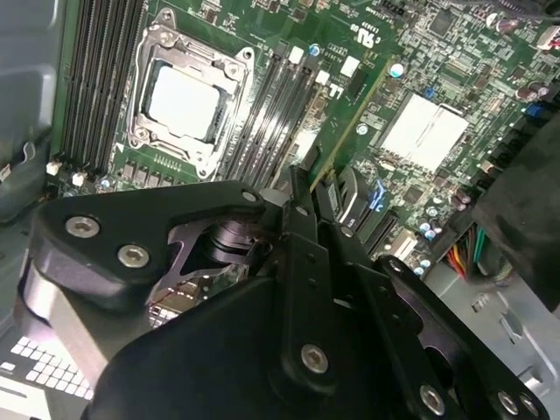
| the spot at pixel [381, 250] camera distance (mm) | 290 |
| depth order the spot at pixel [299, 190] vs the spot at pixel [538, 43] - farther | spot at pixel [538, 43] |
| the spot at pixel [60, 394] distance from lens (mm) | 207 |
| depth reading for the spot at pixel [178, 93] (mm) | 237 |
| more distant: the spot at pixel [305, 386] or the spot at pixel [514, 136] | spot at pixel [514, 136] |
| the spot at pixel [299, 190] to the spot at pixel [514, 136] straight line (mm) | 185 |
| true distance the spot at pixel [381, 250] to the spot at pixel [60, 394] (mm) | 245 |
